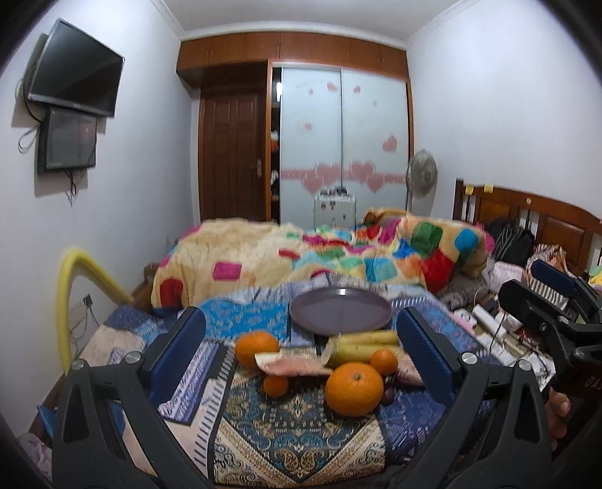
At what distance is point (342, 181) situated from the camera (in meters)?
2.209

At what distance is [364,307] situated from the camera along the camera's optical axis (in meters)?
0.437

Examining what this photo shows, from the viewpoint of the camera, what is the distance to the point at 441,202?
70.98 inches

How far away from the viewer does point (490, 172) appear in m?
1.154

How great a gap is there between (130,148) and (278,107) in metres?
1.442

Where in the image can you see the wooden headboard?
(527, 214)

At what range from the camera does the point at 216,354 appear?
31.2 cm

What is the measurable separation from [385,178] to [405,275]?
177.6 cm

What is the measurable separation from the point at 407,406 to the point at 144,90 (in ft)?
7.347

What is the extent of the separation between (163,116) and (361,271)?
2.183 meters

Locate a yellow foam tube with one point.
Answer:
(64, 301)

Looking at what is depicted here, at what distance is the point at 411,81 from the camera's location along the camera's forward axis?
189.6 cm

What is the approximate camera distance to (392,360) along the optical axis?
23.2 cm

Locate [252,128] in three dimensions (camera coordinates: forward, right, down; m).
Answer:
(2.507, -0.598, -1.371)

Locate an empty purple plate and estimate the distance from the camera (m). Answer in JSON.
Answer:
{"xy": [341, 311], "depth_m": 0.431}

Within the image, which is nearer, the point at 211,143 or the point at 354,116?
the point at 354,116

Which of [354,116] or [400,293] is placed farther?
[354,116]

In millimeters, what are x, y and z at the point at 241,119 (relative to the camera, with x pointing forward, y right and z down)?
(2465, -732, -1499)

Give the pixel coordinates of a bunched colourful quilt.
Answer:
[320, 256]

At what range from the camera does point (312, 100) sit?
1.977 m

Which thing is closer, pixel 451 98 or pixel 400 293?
pixel 400 293
